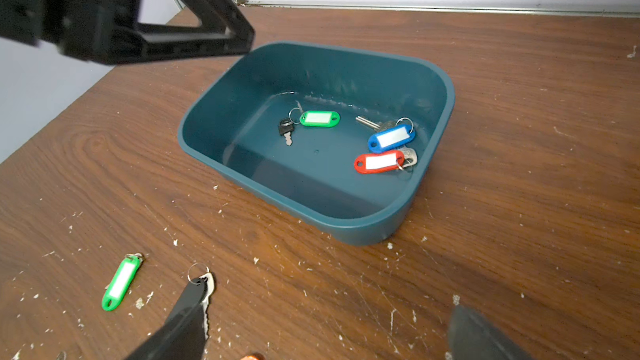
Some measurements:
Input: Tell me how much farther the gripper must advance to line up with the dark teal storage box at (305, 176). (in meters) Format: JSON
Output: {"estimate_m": 0.190}
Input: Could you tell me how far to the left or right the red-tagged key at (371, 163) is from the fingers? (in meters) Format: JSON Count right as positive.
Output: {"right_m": 0.054}
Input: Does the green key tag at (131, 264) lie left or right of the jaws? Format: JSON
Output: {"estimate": "left"}
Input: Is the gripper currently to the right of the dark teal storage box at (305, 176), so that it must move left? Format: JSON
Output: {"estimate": true}
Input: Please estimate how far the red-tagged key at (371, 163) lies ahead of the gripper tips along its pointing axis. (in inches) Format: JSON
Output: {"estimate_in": 7.0}
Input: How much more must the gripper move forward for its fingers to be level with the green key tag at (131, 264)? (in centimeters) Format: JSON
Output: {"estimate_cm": 14.5}
